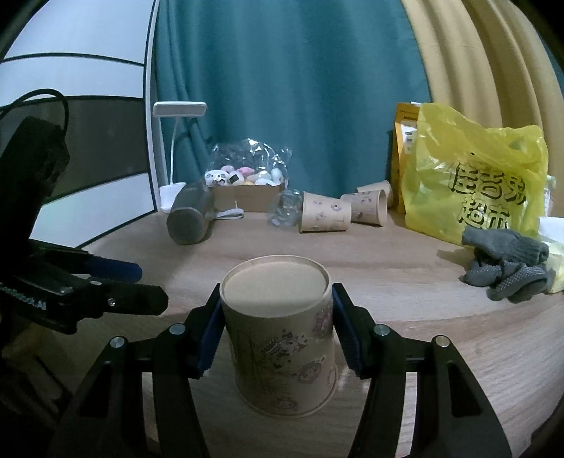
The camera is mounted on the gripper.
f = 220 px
the depth at the inverted paper cup at 282,338? Reply in plain English.
7.7 centimetres or so.
Find out if pixel 247,122 is farther than 80 centimetres from the camera
No
How far into the scene is pixel 241,306, counting from the camera? Reply in plain English.
Roughly 8.4 centimetres.
I'd like to know which is nearer the camera: pixel 220,85 or pixel 179,229. Reply in plain English.
It's pixel 179,229.
